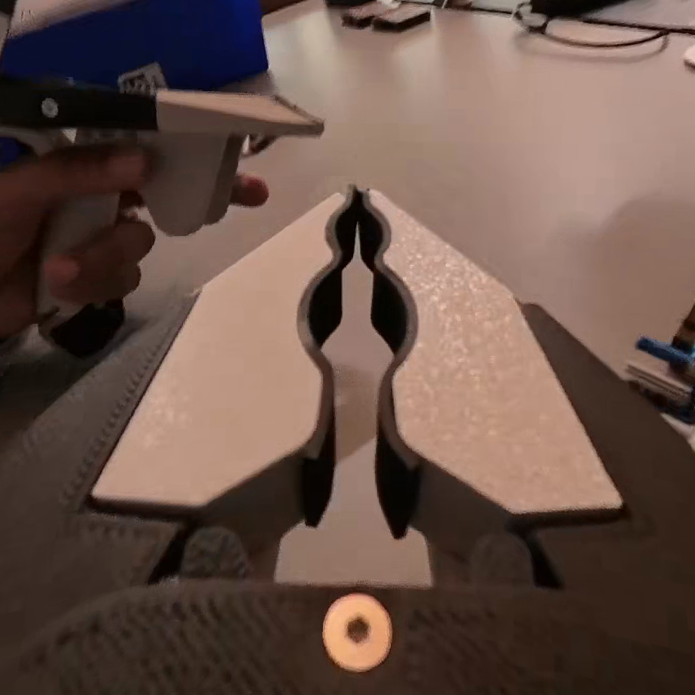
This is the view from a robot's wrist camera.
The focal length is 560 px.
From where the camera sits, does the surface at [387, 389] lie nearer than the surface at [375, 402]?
yes
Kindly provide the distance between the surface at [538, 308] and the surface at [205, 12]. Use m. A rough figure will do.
approximately 0.52 metres
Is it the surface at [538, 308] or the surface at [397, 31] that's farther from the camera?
the surface at [397, 31]
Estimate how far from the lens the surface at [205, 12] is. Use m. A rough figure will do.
approximately 0.48 metres
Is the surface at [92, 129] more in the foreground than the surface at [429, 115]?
yes
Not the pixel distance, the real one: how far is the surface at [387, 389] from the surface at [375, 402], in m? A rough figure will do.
approximately 0.16 metres
